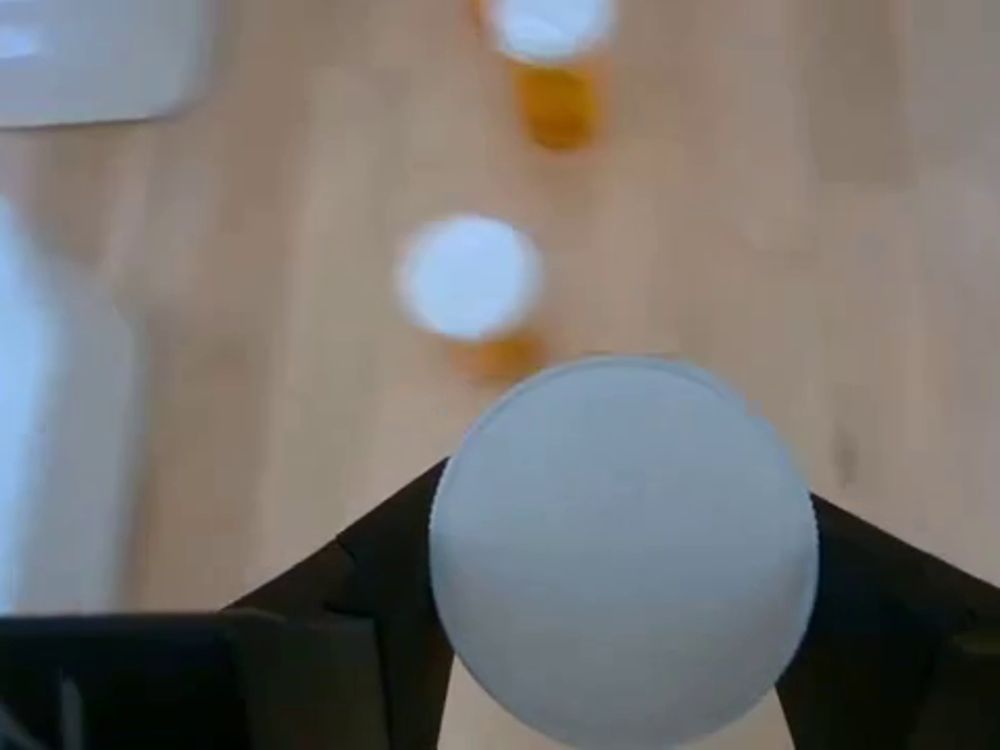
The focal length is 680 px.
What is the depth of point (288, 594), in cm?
6.3
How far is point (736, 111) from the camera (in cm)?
32.0
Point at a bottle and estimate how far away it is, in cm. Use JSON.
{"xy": [553, 32], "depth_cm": 25.9}
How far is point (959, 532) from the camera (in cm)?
26.0
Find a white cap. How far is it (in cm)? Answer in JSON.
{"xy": [626, 534], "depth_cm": 7.4}
